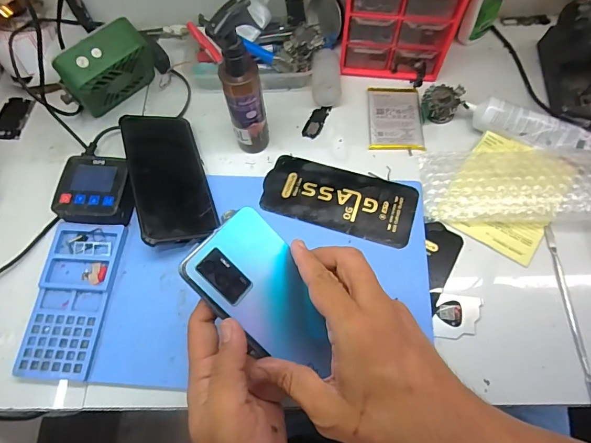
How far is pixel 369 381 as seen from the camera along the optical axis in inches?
8.60

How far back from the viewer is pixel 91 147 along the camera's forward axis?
44.5 centimetres

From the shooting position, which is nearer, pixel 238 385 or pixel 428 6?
pixel 238 385

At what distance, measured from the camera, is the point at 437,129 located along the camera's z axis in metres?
0.45

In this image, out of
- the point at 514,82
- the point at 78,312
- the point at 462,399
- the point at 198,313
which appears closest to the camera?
the point at 462,399

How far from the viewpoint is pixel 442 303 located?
361 millimetres

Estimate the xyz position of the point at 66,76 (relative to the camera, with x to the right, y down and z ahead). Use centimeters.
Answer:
(-24.1, -15.3, 39.7)

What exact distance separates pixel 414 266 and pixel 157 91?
388 millimetres

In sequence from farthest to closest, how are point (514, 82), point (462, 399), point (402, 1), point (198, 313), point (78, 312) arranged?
point (514, 82), point (402, 1), point (78, 312), point (198, 313), point (462, 399)

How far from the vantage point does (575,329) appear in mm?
345

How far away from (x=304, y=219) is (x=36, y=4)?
0.43m

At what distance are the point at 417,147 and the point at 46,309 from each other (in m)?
0.43

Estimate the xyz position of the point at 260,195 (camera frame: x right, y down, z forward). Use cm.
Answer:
(-3.8, -2.8, 41.3)

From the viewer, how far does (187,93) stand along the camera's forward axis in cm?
49.2

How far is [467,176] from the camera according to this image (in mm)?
407

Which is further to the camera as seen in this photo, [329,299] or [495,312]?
[495,312]

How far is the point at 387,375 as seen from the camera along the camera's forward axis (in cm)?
21.7

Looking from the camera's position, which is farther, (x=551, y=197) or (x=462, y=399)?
(x=551, y=197)

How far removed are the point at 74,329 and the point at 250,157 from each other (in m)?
0.25

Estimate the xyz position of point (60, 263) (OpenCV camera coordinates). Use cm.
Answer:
(-23.8, 4.2, 38.2)

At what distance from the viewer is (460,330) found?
1.146 ft

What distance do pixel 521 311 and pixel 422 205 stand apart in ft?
0.46

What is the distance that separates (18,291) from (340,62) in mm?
451
